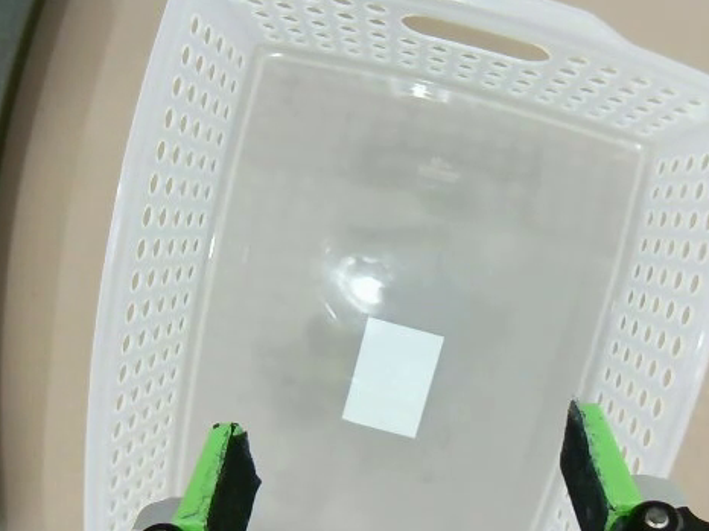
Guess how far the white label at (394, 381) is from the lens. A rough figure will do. around 25 centimeters
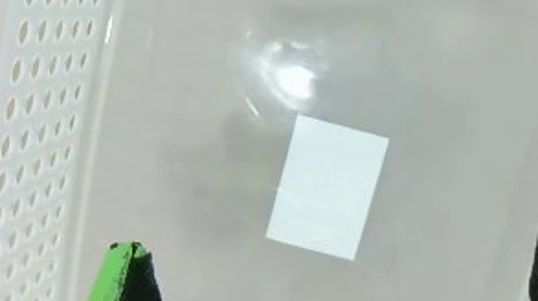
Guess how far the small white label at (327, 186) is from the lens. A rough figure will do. around 25 centimeters
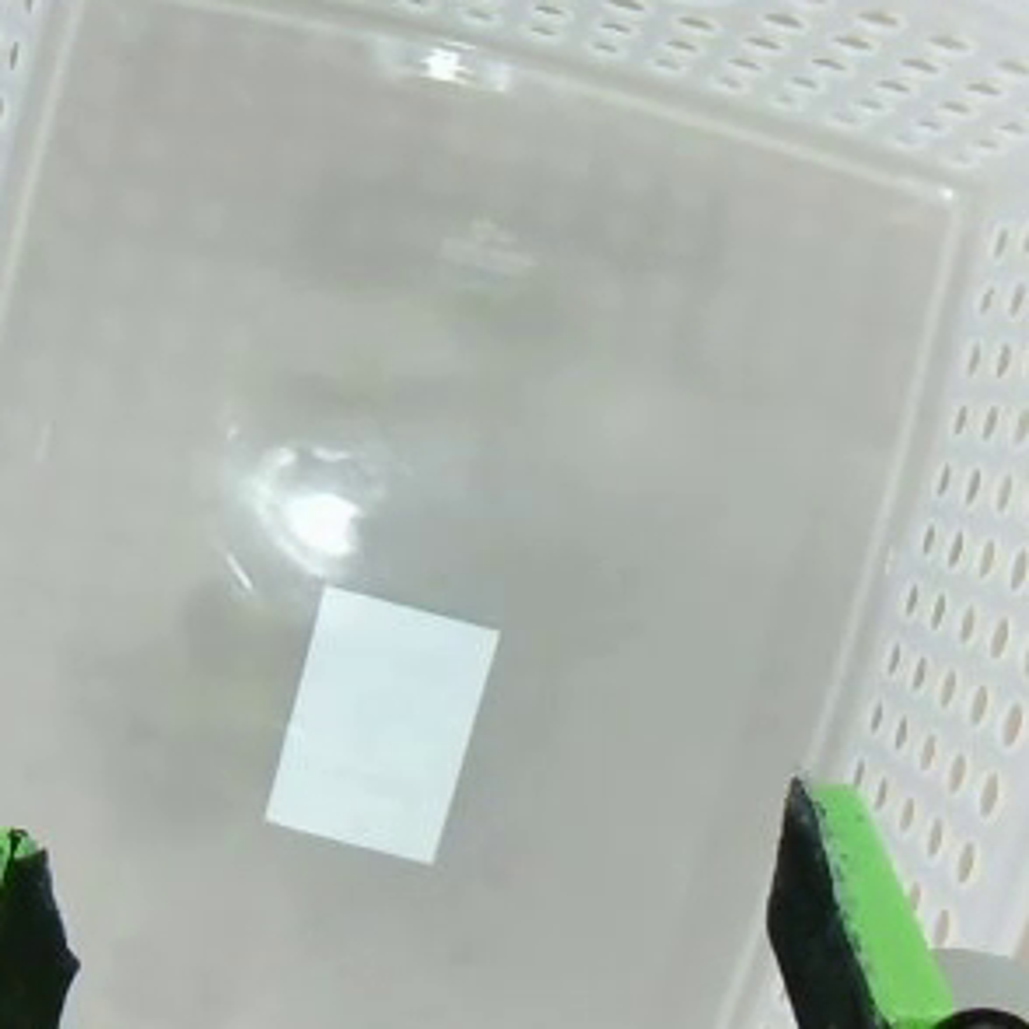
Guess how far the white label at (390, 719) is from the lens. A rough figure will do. around 25 centimeters
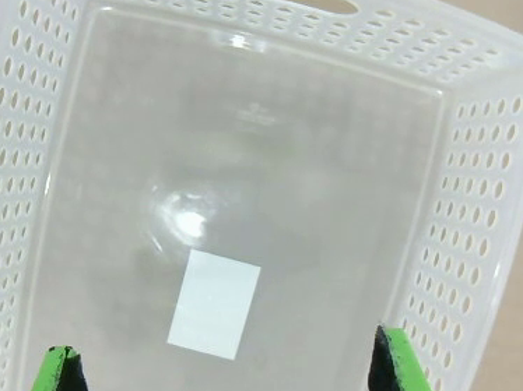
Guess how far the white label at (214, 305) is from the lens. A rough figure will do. around 25 centimeters
